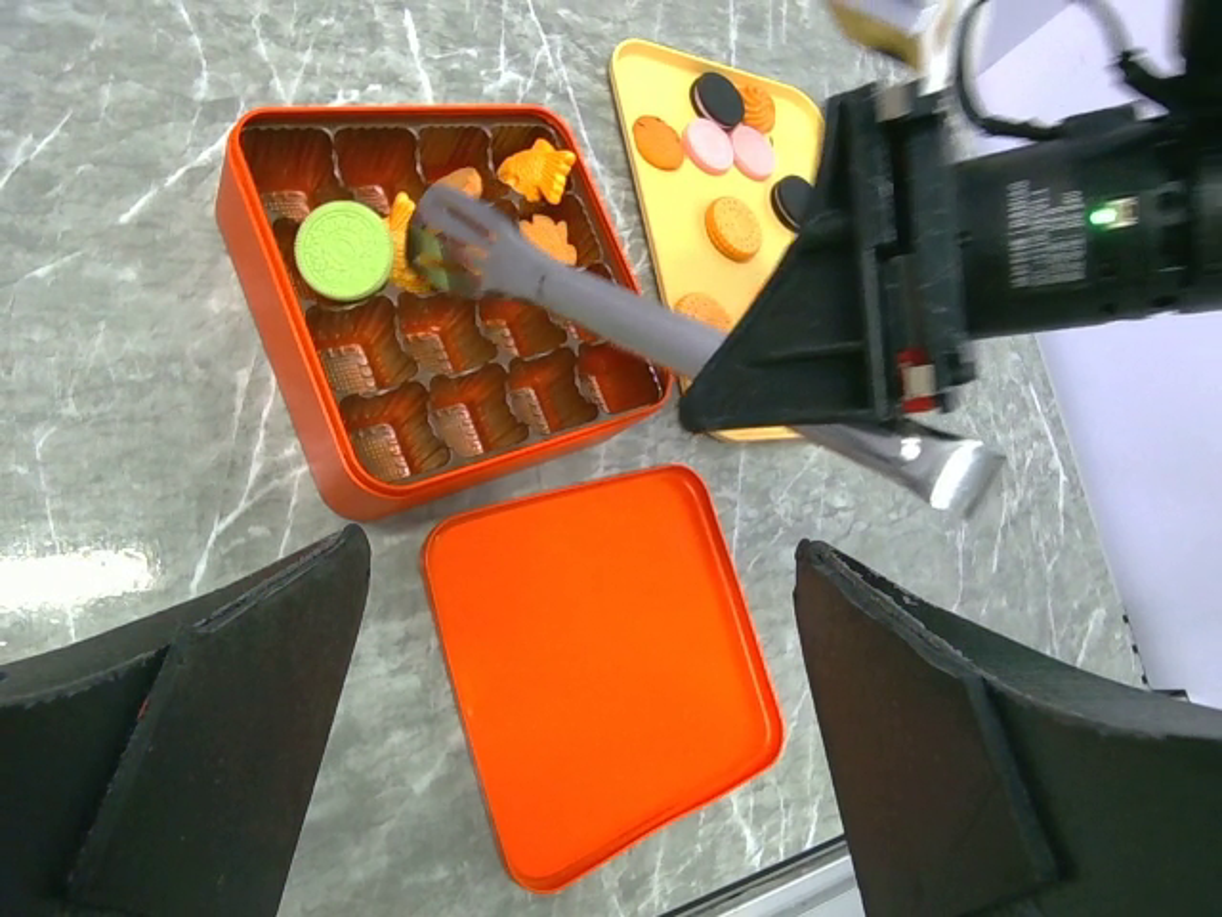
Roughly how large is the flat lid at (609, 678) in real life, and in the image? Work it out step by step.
True size ≈ 18.8 cm
Edge pixels: (556, 489), (653, 831)
Size in pixels = √((653 − 556)² + (831 − 489)²) = 355 px
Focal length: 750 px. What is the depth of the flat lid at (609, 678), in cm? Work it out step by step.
Distance from the camera = focal length × true size / size in pixels = 750 × 18.8 / 355 = 39.7 cm
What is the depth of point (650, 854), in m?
0.390
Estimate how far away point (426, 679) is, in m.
0.355
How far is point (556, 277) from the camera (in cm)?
31.0
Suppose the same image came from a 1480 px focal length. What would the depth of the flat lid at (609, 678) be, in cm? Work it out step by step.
Distance from the camera = focal length × true size / size in pixels = 1480 × 18.8 / 355 = 78.4 cm
